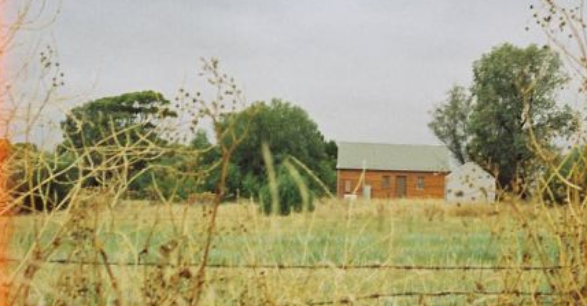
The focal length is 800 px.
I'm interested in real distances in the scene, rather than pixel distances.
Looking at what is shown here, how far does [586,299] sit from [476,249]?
7.85 meters

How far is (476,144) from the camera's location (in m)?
42.1

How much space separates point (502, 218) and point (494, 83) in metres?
40.8

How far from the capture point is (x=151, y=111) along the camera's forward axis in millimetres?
3349

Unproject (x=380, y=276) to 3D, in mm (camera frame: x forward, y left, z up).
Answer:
(3978, -434, -613)

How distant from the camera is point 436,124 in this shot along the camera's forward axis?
52.6 m

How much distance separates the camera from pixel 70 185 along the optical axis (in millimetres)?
3257

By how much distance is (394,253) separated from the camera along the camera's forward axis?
11.7ft

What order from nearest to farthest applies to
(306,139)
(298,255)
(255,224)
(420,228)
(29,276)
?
(29,276) → (255,224) → (298,255) → (420,228) → (306,139)

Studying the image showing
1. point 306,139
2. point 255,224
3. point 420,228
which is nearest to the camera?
point 255,224

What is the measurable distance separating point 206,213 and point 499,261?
49.2 inches

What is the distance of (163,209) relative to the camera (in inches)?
124

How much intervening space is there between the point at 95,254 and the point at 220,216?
134 centimetres

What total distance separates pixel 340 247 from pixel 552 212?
7.33 m

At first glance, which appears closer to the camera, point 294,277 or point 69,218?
point 69,218

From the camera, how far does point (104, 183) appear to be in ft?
9.78

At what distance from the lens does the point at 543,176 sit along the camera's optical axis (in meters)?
3.44

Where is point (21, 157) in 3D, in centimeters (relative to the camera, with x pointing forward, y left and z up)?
(303, 98, -1)

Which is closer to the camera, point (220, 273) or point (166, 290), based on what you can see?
point (166, 290)

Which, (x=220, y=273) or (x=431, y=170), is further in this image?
(x=431, y=170)

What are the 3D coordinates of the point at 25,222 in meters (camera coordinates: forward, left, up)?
(2.99, 0.95, -0.25)

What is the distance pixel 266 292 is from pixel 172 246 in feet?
1.25

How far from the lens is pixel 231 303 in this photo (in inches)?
149
